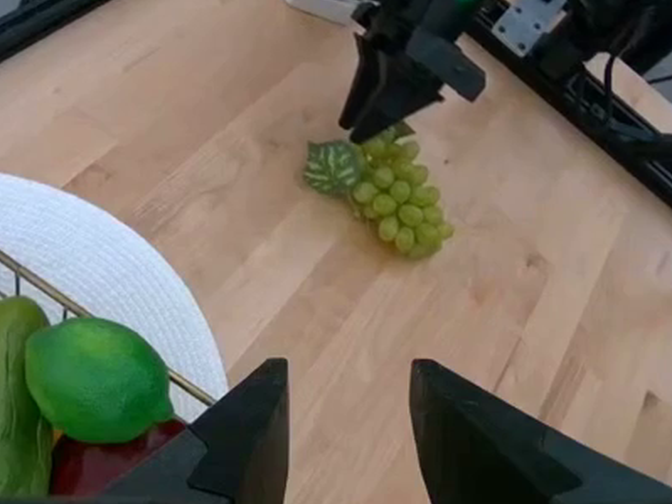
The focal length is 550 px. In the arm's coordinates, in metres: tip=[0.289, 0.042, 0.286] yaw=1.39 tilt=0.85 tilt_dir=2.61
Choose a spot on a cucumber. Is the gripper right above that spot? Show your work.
Cucumber: at (7, 435)
Spot straight below the gripper: (155, 493)
Error right in the picture ~ -0.081 m
Error up in the picture ~ 0.013 m
Picture right, in the arm's axes = (cos(yaw), sin(yaw)) = (cos(1.39), sin(1.39)) = (0.180, 0.984)
Picture up, in the arm's axes = (-sin(yaw), cos(yaw)) = (-0.984, 0.180)
Move = error right * picture right + error up * picture up = -0.081 * (0.180, 0.984) + 0.013 * (-0.984, 0.180) = (-0.027, -0.077) m
New position = tip + move = (0.289, 0.042) + (-0.027, -0.077) = (0.262, -0.035) m
Length of the move = sqrt((-0.027)**2 + (-0.077)**2) = 0.082 m
Lined up (within 0.02 m)? 0.082 >= 0.02, so no
